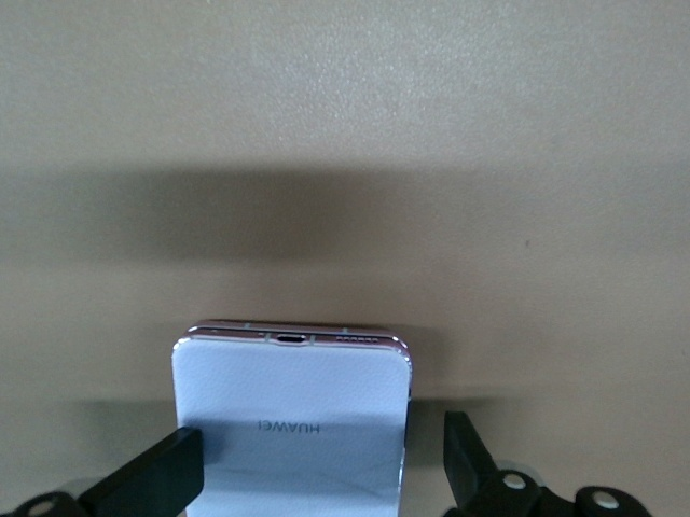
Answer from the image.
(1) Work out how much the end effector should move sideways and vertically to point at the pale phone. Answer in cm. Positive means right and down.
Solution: -0.5, -2.1
